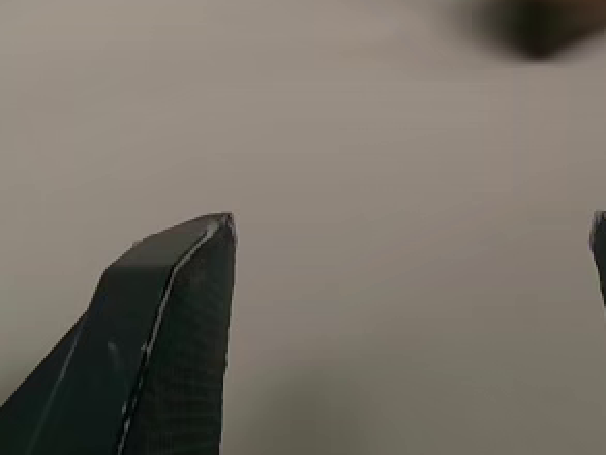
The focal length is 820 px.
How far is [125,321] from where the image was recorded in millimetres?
73

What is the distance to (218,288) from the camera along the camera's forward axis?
93 millimetres

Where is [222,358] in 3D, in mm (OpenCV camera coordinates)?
(-9, 14, 91)

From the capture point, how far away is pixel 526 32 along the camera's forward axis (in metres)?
0.207

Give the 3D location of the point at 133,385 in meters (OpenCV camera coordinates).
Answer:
(-0.014, 0.013, 0.068)

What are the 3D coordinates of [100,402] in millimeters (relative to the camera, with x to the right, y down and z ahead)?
(-16, 14, 67)

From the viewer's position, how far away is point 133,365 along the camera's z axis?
0.069m

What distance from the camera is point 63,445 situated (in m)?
0.064

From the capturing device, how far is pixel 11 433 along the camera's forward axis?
0.067m

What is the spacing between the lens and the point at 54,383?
7.0 centimetres

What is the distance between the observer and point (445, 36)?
0.706ft

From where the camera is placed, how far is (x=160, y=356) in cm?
7.2
